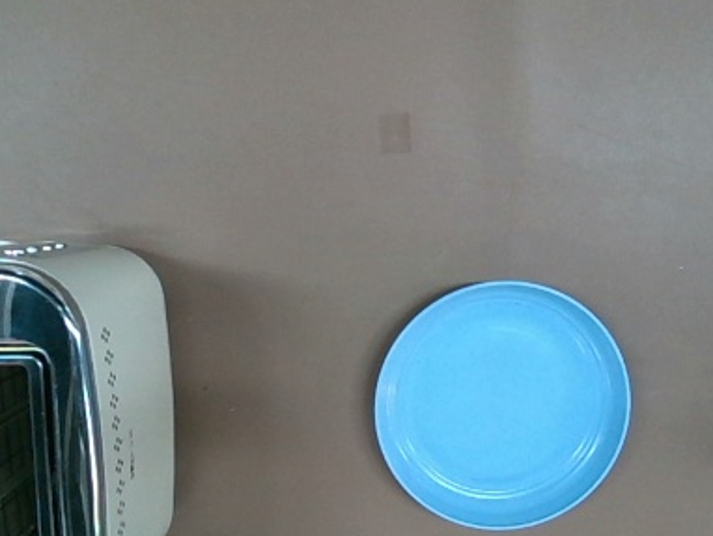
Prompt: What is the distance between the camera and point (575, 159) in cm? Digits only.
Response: 55.6

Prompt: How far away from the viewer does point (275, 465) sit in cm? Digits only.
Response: 57.6

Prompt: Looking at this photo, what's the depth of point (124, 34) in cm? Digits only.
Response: 54.5

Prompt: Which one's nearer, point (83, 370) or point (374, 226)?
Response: point (83, 370)

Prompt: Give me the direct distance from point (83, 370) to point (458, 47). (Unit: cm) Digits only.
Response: 35.2

